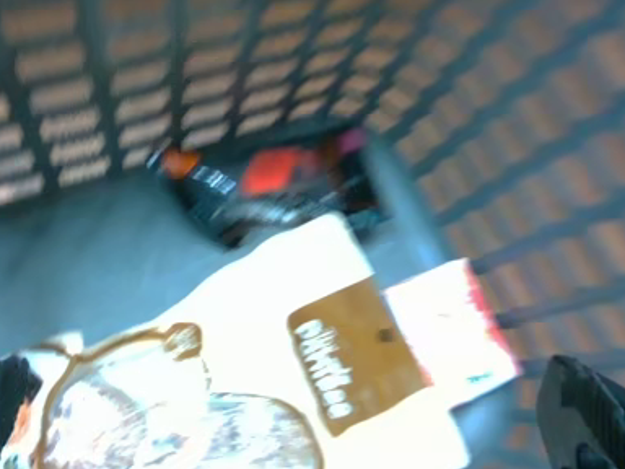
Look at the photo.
Test item: indicate whether the red-labelled packet is located left or right of the gripper.
=> Right.
Going 88 millimeters along the direction the fingers point: short of the red-labelled packet still? Yes or no?
=> Yes.
